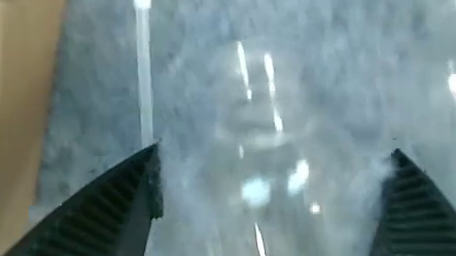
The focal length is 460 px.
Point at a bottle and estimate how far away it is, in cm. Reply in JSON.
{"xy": [276, 157], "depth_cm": 13.1}
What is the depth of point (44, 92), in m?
0.124
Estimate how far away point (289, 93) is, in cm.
12.5
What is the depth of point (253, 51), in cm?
12.2
